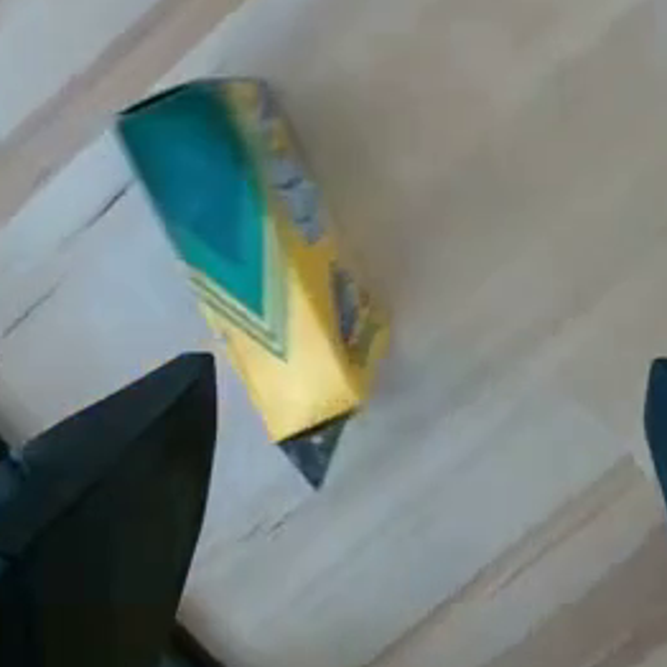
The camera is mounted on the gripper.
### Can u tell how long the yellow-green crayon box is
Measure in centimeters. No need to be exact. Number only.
10

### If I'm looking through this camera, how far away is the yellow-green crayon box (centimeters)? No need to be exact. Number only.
22

